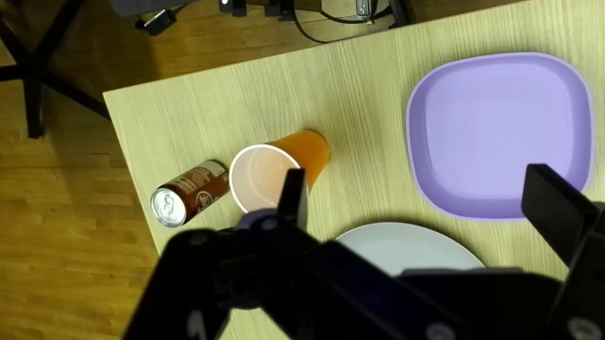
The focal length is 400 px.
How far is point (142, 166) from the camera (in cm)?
63.5
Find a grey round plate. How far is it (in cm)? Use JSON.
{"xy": [401, 246], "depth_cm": 53.0}
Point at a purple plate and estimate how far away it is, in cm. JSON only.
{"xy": [502, 115], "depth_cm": 44.6}
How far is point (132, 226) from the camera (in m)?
1.75
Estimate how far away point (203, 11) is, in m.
1.37
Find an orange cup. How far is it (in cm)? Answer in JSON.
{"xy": [263, 161], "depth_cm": 48.0}
